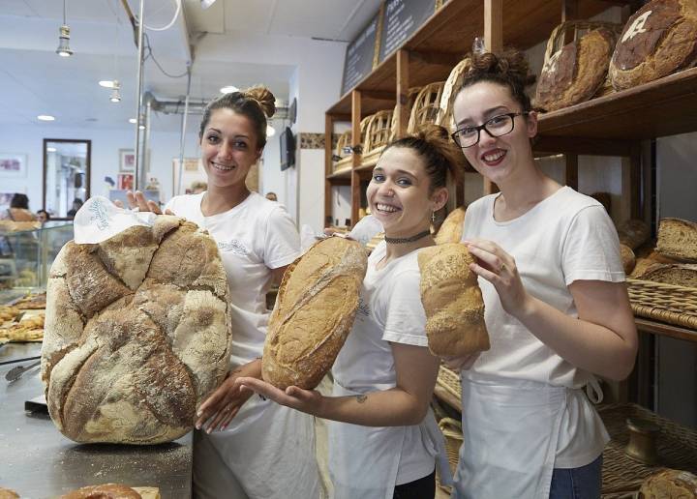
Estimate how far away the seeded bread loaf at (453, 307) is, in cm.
96.5
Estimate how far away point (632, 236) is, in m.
1.868
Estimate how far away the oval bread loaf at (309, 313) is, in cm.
106.5
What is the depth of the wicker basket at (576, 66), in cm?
172.8
